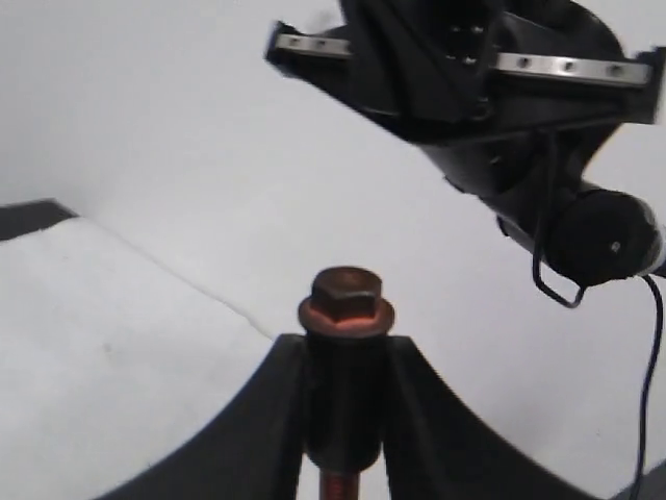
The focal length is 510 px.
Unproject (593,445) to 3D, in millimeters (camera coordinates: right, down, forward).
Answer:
(357, 299, 714)

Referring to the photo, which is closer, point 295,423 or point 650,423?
point 295,423

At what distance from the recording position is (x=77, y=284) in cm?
67.2

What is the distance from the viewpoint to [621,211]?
0.917 ft

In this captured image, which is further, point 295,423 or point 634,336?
point 634,336

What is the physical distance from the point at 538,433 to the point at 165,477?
0.768 metres

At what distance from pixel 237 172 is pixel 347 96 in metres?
0.466

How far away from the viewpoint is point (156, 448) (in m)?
0.487

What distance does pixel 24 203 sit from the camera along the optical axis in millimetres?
743

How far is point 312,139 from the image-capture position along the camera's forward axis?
25.81 inches

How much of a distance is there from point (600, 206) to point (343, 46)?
0.543 feet

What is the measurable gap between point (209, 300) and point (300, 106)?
304 millimetres

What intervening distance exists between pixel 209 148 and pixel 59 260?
0.845ft

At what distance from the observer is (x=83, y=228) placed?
742mm

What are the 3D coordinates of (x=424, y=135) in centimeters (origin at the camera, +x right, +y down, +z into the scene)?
(3.9, -4.0, 22.3)

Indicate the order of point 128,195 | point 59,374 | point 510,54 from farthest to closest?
point 128,195 → point 59,374 → point 510,54

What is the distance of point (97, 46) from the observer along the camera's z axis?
669 mm

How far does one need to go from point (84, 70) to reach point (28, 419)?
0.446m

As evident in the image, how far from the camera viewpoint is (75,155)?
715 mm

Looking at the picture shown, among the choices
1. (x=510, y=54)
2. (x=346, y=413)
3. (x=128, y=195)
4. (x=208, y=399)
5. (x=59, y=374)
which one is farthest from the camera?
(x=128, y=195)

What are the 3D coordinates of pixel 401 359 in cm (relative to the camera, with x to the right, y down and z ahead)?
(1.3, 2.6, 10.1)

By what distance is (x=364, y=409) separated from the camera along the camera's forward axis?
106mm

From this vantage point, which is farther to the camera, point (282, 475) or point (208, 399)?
point (208, 399)
